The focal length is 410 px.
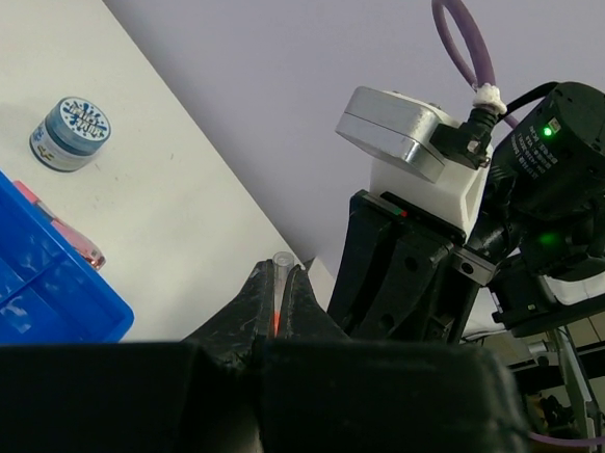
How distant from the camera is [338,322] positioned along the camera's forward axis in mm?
219

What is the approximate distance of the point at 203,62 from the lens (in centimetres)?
77.2

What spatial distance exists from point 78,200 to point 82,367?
539mm

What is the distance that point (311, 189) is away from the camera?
837 millimetres

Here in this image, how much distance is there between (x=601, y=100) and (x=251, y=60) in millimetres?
636

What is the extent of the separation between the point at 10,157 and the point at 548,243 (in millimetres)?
538

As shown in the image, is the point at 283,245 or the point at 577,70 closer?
the point at 577,70

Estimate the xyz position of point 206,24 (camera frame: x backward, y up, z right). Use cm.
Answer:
(-74.0, 36.8, -17.5)

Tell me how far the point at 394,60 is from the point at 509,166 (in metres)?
0.527

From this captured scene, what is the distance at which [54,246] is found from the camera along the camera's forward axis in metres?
0.369

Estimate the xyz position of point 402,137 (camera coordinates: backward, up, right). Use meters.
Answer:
(-0.167, 0.036, 0.041)

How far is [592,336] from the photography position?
9.200 feet

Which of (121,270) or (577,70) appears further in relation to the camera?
(577,70)

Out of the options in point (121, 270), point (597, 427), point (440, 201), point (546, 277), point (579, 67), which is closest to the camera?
point (440, 201)

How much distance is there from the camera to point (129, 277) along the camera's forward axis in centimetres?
51.1

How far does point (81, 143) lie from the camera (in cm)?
46.9

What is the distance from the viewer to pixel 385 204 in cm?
21.5

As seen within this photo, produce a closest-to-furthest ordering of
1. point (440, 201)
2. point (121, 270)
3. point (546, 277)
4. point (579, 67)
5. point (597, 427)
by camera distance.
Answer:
point (440, 201) < point (546, 277) < point (121, 270) < point (579, 67) < point (597, 427)

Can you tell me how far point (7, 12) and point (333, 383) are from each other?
2.356 ft

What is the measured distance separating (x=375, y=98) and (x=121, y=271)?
1.417 ft

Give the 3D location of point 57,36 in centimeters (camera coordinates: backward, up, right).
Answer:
(-59.8, 28.1, -36.3)

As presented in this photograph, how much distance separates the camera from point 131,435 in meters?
0.030

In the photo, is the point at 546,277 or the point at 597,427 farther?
the point at 597,427
